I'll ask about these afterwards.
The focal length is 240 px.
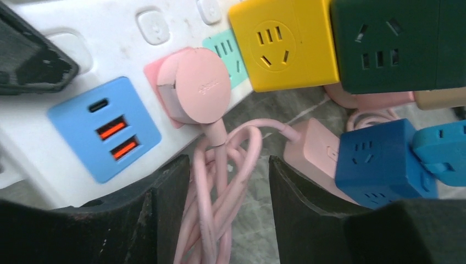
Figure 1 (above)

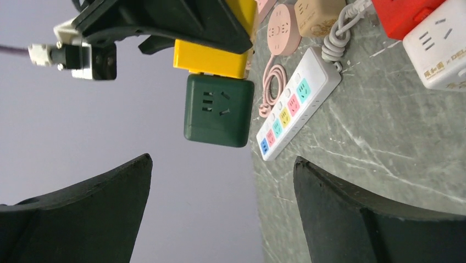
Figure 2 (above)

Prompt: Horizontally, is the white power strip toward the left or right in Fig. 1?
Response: Left.

